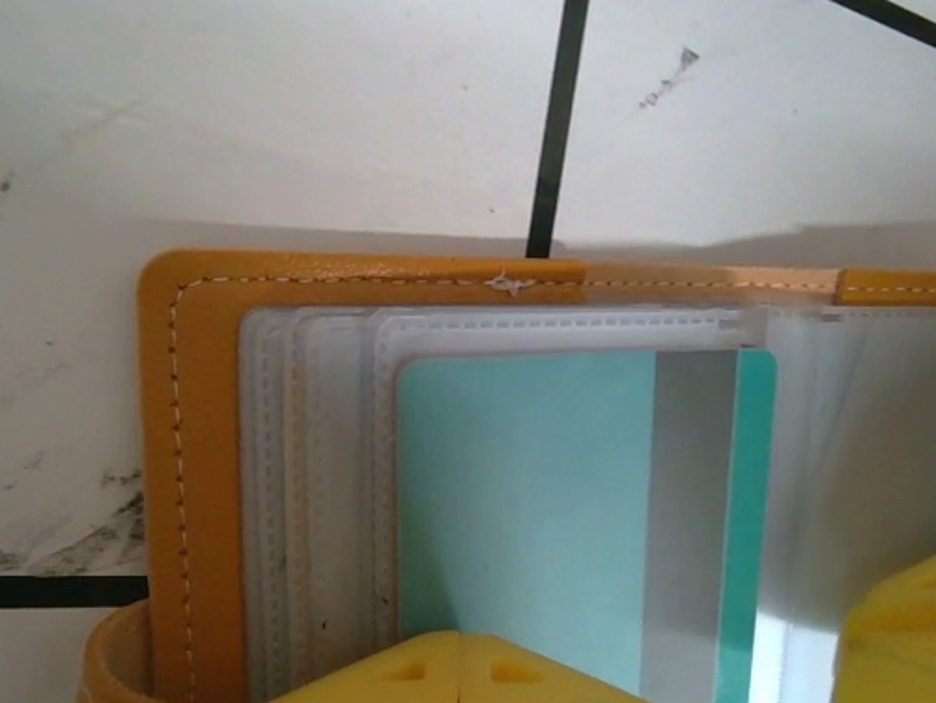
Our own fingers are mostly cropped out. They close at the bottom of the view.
From the end effector fingertips to the teal card at (527, 490) it is 24 millimetres.
